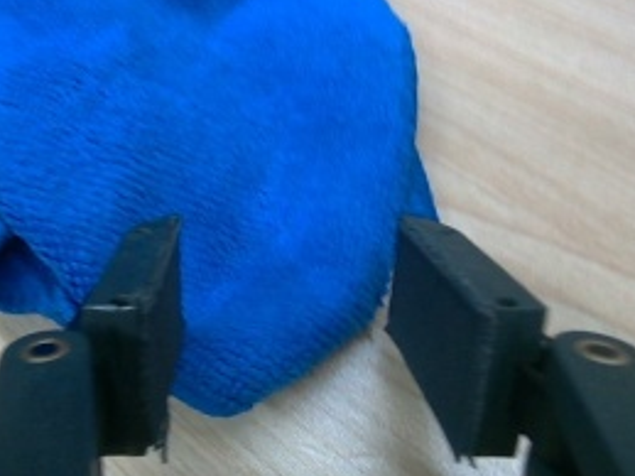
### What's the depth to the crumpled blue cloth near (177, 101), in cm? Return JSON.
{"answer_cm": 13.8}

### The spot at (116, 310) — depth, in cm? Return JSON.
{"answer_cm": 6.6}

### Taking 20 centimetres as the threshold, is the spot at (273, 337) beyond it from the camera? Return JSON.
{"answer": false}

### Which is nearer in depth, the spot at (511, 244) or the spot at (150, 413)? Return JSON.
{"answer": "spot at (150, 413)"}

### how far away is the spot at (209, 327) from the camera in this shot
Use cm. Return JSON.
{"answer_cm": 9.8}

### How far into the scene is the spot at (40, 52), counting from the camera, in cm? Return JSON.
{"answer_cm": 13.9}

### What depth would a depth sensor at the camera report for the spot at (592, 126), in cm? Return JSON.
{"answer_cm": 15.2}

